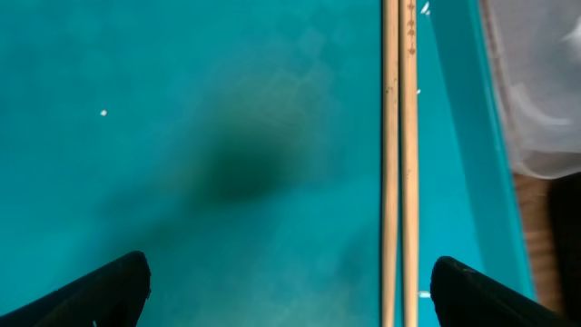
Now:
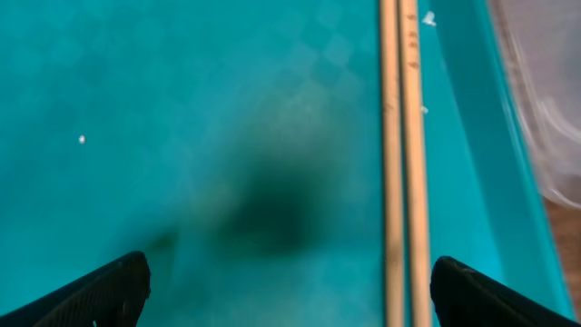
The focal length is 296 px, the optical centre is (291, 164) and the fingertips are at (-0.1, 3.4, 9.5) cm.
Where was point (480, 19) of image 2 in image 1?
[470, 12]
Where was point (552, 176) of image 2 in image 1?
[519, 151]
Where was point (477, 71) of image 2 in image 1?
[464, 58]
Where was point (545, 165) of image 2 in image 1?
[514, 141]
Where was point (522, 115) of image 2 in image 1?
[498, 98]
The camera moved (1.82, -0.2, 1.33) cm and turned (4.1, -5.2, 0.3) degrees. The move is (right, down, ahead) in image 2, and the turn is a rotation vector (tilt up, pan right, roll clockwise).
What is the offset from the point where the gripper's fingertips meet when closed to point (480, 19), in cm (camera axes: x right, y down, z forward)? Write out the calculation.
Match in image 1: (470, 12)
Lens distortion: small
Corrected for the turn = (470, 12) rotated by (-4.1, 5.2, -0.3) degrees = (501, 29)
Shift in x = 501 - 480 = 21 px
Pixels from centre = 501 - 291 = 210 px
Depth = (focal length · move right - pixels from centre · move ahead) / shift = (296 · 1.82 - 210 · 1.33) / 21 = (538.72 - 279.3) / 21 = 259.42 / 21 = 12.4 cm
Right of the camera ≈ 8.0 cm
Down from the camera ≈ -6.2 cm
From the fingertips = (right, down, depth) - fingertips = (8.0, -6.2, 12.4) - (-0.1, 3.4, 9.5) = (8.1, -9.6, 2.9) cm
Is that point where the fingertips would close? no
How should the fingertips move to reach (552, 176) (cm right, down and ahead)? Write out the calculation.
Match in image 1: (519, 151)
Lens distortion: small
Corrected for the turn = (519, 151) rotated by (-4.1, 5.2, -0.3) degrees = (565, 171)
Shift in x = 565 - 552 = 13 px
Pixels from centre = 565 - 291 = 274 px
Depth = (focal length · move right - pixels from centre · move ahead) / shift = (296 · 1.82 - 274 · 1.33) / 13 = (538.72 - 364.42) / 13 = 174.3 / 13 = 13.4 cm
Right of the camera ≈ 12.0 cm
Down from the camera ≈ 0.6 cm
From the fingertips = (right, down, depth) - fingertips = (12.0, 0.6, 13.4) - (-0.1, 3.4, 9.5) = (12.1, -2.8, 3.9) cm
Is that point where the fingertips would close? no
